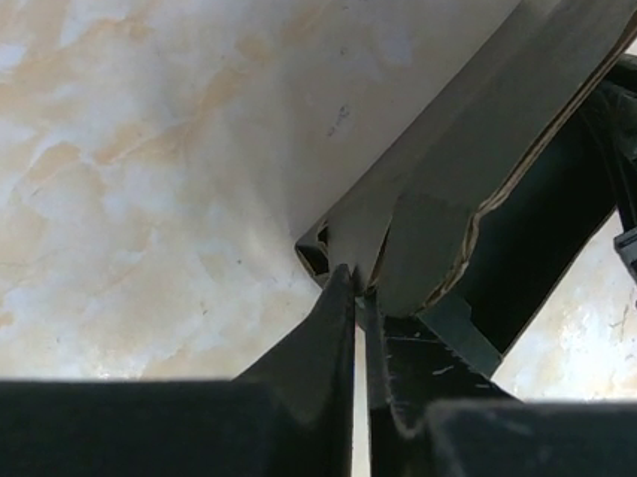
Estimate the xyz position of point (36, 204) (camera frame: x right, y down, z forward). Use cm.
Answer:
(-7.5, -0.9, 17.8)

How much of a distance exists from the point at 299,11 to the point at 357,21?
0.021 meters

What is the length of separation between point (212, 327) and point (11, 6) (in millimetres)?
106

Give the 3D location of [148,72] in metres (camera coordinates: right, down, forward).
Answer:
(-0.048, -0.047, 0.183)

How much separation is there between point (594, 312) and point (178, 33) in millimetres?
209

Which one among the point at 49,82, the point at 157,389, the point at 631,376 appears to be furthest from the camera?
the point at 631,376

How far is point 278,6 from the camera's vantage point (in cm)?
19.5

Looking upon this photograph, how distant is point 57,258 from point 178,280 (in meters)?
0.034

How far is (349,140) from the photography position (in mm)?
214

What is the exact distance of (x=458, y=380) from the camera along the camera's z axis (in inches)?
3.30

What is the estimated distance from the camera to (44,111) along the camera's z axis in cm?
17.4

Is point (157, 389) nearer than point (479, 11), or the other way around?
point (157, 389)

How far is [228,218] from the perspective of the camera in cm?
20.2

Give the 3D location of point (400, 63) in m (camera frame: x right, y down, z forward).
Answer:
(0.028, -0.060, 0.216)

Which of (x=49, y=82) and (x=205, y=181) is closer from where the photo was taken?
(x=49, y=82)

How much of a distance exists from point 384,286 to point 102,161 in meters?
0.094

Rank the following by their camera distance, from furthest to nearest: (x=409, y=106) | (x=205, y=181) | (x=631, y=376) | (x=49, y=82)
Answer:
(x=631, y=376) → (x=409, y=106) → (x=205, y=181) → (x=49, y=82)

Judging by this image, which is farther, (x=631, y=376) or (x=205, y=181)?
(x=631, y=376)

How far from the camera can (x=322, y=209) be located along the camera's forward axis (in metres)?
0.214

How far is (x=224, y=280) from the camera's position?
205mm

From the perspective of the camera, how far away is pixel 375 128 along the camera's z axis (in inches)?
8.53

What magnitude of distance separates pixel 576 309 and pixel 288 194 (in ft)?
0.479

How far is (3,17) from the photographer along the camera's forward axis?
0.166 m
